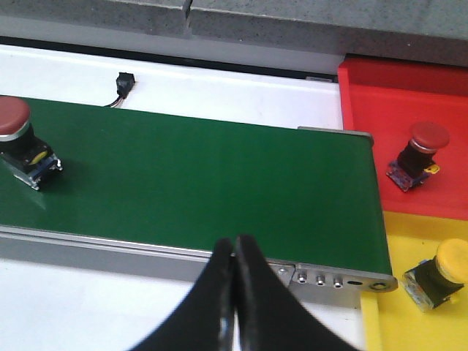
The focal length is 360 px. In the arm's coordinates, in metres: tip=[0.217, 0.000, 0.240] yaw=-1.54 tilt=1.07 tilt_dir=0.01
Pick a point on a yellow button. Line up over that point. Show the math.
Yellow button: pixel (452, 250)
Going straight down, the gripper lands: below the picture
Offset right in the picture ≈ 0.177 m
Offset up in the picture ≈ 0.086 m
Picture right, in the arm's axes = (cos(yaw), sin(yaw)) = (cos(-1.54), sin(-1.54)) = (0.031, -1.000)
Picture up, in the arm's axes = (-sin(yaw), cos(yaw)) = (1.000, 0.031)
Move = offset right · picture right + offset up · picture up = 0.177 · (0.031, -1.000) + 0.086 · (1.000, 0.031) = (0.091, -0.174) m
Target = tip + move = (0.217, 0.000) + (0.091, -0.174) = (0.308, -0.174) m
Length of the move = √(0.091² + (-0.174)²) = 0.196 m
Lined up before moving (within 0.02 m)? 0.196 ≥ 0.02, so no
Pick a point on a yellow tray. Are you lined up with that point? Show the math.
Yellow tray: pixel (395, 325)
Going straight down, the gripper lands: below the picture
Offset right in the picture ≈ 0.149 m
Offset up in the picture ≈ 0.051 m
Picture right, in the arm's axes = (cos(yaw), sin(yaw)) = (cos(-1.54), sin(-1.54)) = (0.031, -1.000)
Picture up, in the arm's axes = (-sin(yaw), cos(yaw)) = (1.000, 0.031)
Move = offset right · picture right + offset up · picture up = 0.149 · (0.031, -1.000) + 0.051 · (1.000, 0.031) = (0.056, -0.147) m
Target = tip + move = (0.217, 0.000) + (0.056, -0.147) = (0.273, -0.147) m
Length of the move = √(0.056² + (-0.147)²) = 0.157 m
Lined up (within 0.02 m)? 0.157 ≥ 0.02, so no
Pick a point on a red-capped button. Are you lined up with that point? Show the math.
Red-capped button: pixel (15, 110)
Going straight down, the gripper lands: below the picture
Offset right in the picture ≈ -0.163 m
Offset up in the picture ≈ 0.159 m
Picture right, in the arm's axes = (cos(yaw), sin(yaw)) = (cos(-1.54), sin(-1.54)) = (0.031, -1.000)
Picture up, in the arm's axes = (-sin(yaw), cos(yaw)) = (1.000, 0.031)
Move = offset right · picture right + offset up · picture up = -0.163 · (0.031, -1.000) + 0.159 · (1.000, 0.031) = (0.154, 0.168) m
Target = tip + move = (0.217, 0.000) + (0.154, 0.168) = (0.371, 0.168) m
Length of the move = √(0.154² + 0.168²) = 0.228 m
Lined up (within 0.02 m)? 0.228 ≥ 0.02, so no
